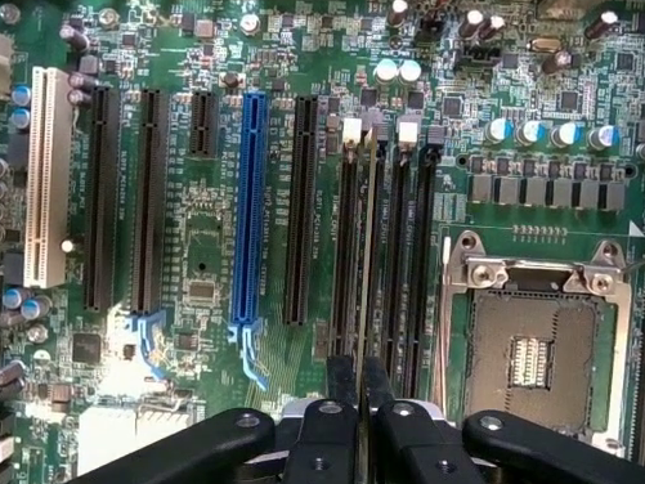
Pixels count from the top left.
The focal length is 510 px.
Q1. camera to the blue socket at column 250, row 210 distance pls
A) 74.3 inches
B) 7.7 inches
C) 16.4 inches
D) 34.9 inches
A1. B) 7.7 inches

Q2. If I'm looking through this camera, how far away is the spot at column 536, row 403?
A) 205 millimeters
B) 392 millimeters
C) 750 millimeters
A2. A) 205 millimeters

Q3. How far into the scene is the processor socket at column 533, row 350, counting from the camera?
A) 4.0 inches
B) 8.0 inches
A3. B) 8.0 inches

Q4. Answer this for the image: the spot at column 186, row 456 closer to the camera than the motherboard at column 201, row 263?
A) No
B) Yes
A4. B) Yes

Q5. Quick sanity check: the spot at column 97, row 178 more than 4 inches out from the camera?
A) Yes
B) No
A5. A) Yes

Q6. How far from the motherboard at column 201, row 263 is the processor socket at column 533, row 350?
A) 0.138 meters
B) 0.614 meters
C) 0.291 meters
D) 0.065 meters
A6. A) 0.138 meters

